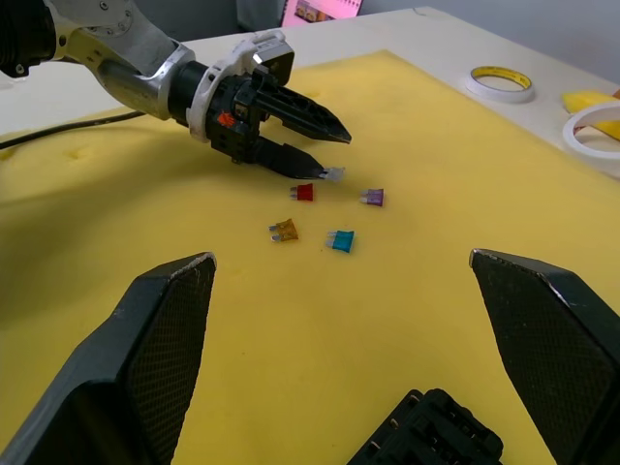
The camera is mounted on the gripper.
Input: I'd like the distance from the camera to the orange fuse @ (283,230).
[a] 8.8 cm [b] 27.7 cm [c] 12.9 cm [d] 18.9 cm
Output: b
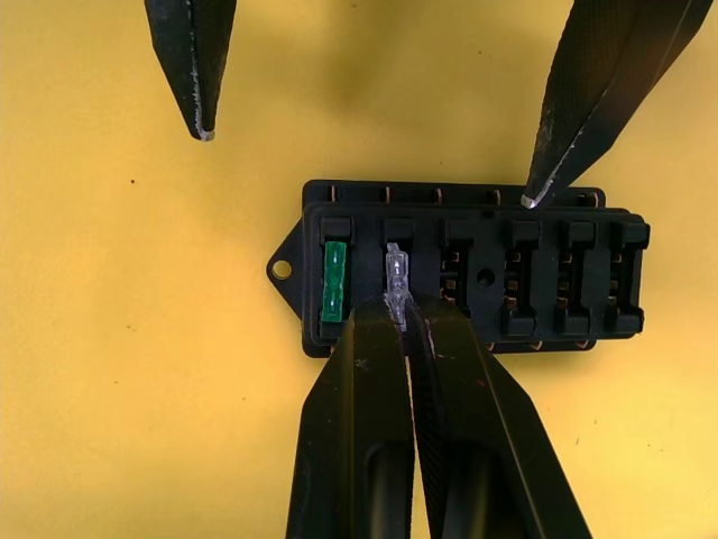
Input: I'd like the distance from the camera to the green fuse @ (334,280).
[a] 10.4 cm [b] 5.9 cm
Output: a
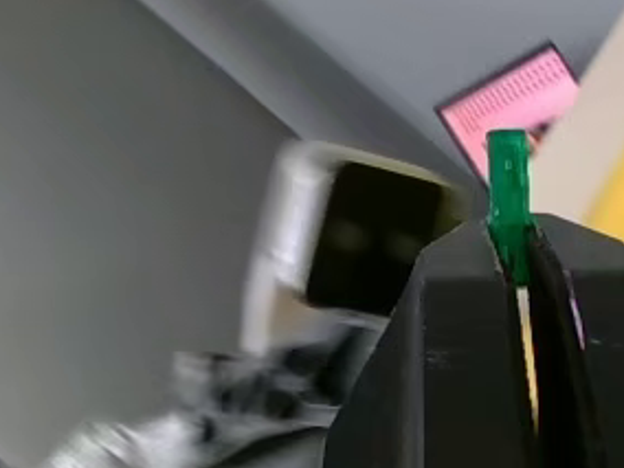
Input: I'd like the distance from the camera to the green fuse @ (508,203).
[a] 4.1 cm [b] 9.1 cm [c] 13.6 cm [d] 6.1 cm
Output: b
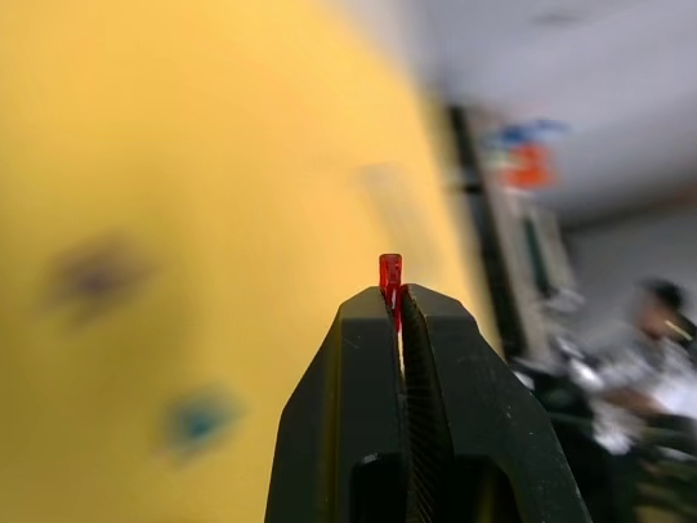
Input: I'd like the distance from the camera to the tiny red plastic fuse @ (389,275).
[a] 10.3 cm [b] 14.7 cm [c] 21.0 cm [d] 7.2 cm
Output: a
